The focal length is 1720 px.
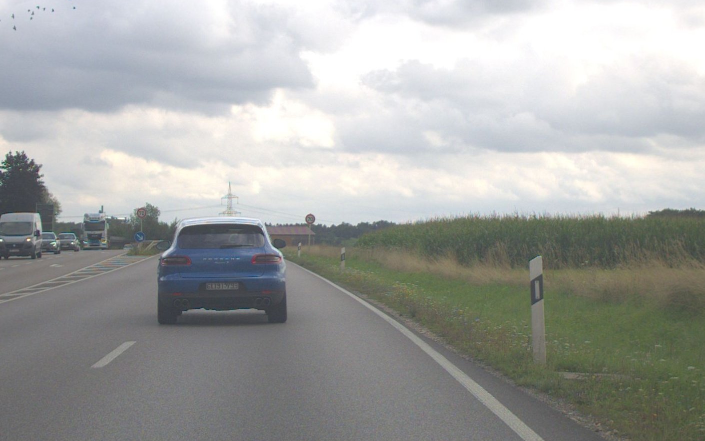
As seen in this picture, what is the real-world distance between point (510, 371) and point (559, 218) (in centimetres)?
6000

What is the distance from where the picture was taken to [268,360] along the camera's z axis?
17982 mm

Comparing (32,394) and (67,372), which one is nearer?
(32,394)

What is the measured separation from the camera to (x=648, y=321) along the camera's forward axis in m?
23.6

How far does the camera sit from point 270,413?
12.8m

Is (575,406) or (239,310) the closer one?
(575,406)

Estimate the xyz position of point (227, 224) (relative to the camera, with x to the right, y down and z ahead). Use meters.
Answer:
(-1.81, 0.06, 24.76)

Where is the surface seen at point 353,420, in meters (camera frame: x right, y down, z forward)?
(0.01, 1.43, 12.40)

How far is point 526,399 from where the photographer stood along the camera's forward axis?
13.8m

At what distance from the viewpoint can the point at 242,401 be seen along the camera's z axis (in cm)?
1387

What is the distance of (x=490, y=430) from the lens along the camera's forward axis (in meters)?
11.9

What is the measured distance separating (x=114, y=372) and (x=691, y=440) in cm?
726

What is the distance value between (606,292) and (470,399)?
55.7ft

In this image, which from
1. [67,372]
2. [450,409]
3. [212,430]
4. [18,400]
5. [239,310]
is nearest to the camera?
[212,430]

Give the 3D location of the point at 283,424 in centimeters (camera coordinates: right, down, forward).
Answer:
(-49, 145, 1231)

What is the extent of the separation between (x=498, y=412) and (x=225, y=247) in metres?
11.6

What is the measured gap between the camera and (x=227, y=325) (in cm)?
2472

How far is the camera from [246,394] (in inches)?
571

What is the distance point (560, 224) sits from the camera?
2925 inches

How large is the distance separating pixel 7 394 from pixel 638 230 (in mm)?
62180

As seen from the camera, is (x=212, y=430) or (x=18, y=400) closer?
(x=212, y=430)

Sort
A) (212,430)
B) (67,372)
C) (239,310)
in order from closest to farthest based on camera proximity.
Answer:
(212,430), (67,372), (239,310)

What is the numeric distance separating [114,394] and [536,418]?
3879 millimetres
